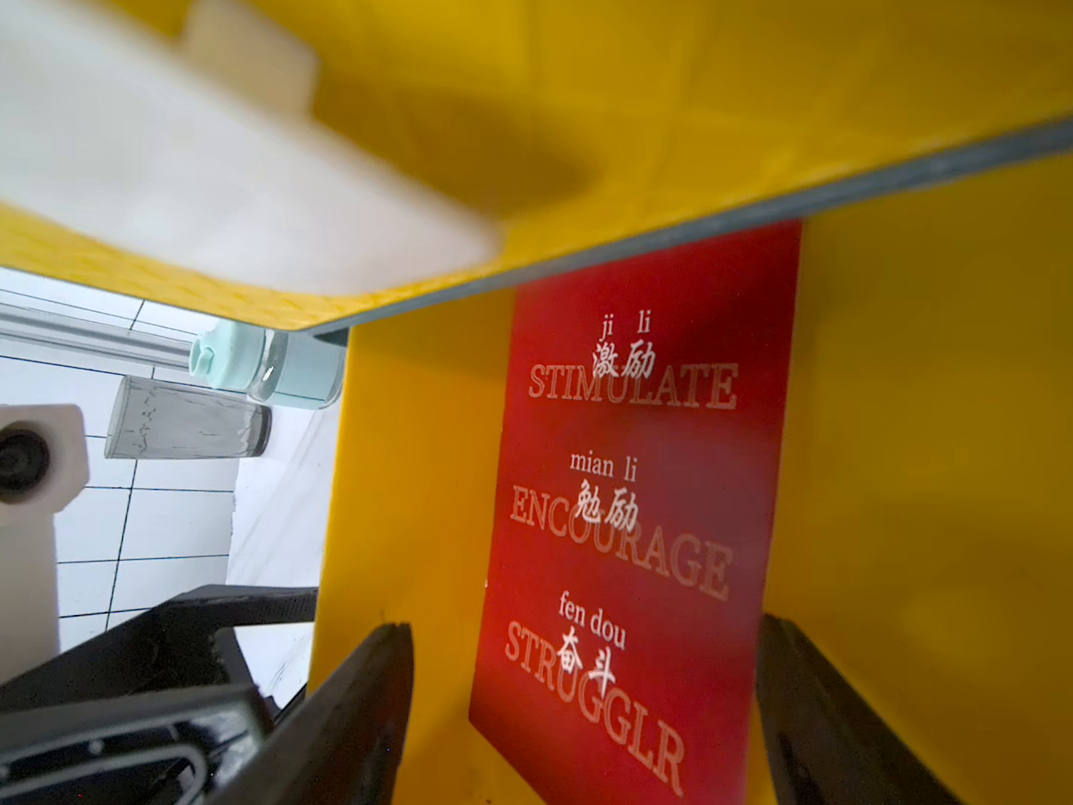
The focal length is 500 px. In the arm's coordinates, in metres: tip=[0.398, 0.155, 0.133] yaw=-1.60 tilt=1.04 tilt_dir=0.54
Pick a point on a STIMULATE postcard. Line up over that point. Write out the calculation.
STIMULATE postcard: pixel (641, 500)
Going straight down, the gripper lands at: (675, 634)
Offset right in the picture ≈ -0.006 m
Offset up in the picture ≈ 0.029 m
Picture right, in the arm's axes = (cos(yaw), sin(yaw)) = (cos(-1.60), sin(-1.60)) = (-0.029, -1.000)
Picture up, in the arm's axes = (-sin(yaw), cos(yaw)) = (1.000, -0.029)
Move = offset right * picture right + offset up * picture up = -0.006 * (-0.029, -1.000) + 0.029 * (1.000, -0.029) = (0.029, 0.005) m
Target = tip + move = (0.398, 0.155) + (0.029, 0.005) = (0.427, 0.160) m
Length of the move = sqrt(0.029^2 + 0.005^2) = 0.029 m
Lined up before the move (within 0.02 m)? 0.029 >= 0.02, so no
